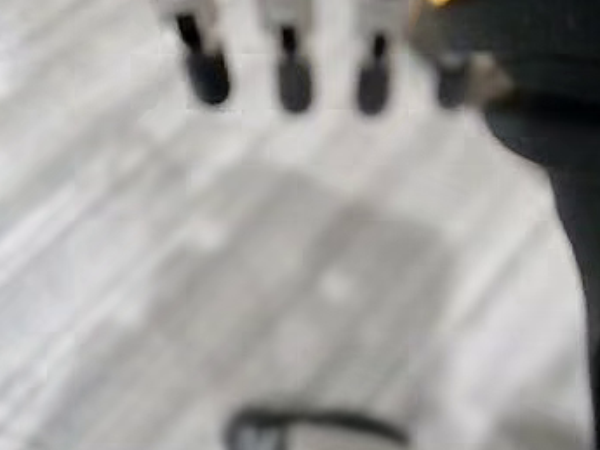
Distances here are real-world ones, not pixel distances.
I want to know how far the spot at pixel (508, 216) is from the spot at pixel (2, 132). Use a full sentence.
Measured point to point, the spot at pixel (508, 216) and the spot at pixel (2, 132) are 22.4 in apart.
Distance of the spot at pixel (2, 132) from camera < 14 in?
no
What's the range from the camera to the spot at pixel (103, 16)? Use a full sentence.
In camera coordinates, the spot at pixel (103, 16) has a depth of 23.7 in.
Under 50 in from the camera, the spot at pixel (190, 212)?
yes
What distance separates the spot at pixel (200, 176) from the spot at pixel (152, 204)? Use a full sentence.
The distance separating the spot at pixel (200, 176) and the spot at pixel (152, 204) is roughly 2.3 in.
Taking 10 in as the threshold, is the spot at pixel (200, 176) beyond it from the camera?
yes
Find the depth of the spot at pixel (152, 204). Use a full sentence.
The distance between the lens and the spot at pixel (152, 204) is 22.4 in.
